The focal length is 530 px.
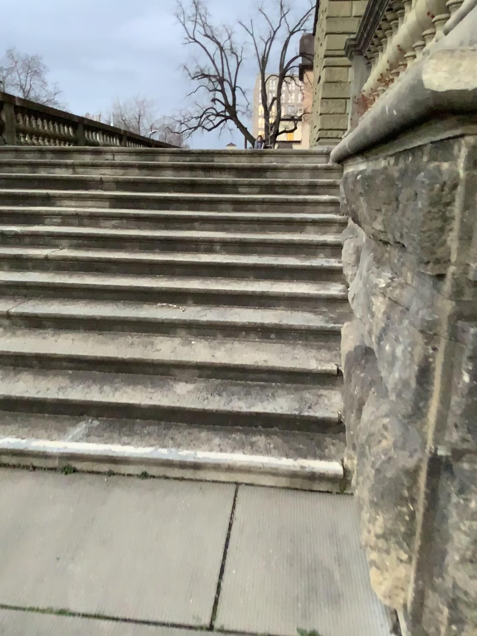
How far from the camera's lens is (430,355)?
155cm

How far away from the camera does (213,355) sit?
3.32 metres

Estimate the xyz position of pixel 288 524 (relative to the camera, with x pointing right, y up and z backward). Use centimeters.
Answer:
(23, -95, -234)

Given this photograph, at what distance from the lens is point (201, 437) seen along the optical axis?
111 inches

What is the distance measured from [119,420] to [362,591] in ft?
5.03

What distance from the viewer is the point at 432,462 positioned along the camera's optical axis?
156 cm

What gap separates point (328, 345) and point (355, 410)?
1026 millimetres

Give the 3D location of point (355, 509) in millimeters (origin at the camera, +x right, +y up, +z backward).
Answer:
(493, -830, -2199)

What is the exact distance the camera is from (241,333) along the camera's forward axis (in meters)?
3.53

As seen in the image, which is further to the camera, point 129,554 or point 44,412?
point 44,412

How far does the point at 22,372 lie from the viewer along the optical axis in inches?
126

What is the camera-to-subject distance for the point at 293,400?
3002mm

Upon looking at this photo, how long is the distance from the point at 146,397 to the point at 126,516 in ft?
2.54

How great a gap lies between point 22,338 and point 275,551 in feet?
6.98

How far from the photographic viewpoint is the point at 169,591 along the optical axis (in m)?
1.94

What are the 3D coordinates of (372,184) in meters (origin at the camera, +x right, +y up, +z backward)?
(0.57, 0.54, -2.21)

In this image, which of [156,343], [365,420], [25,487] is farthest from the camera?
[156,343]

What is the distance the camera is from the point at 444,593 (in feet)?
5.09

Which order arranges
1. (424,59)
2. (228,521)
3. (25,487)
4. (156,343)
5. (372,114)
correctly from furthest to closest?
(156,343) > (25,487) > (228,521) > (372,114) > (424,59)

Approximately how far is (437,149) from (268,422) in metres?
1.84

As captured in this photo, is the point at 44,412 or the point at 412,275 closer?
the point at 412,275

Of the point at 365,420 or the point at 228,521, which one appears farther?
the point at 228,521

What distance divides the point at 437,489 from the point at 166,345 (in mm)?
2151
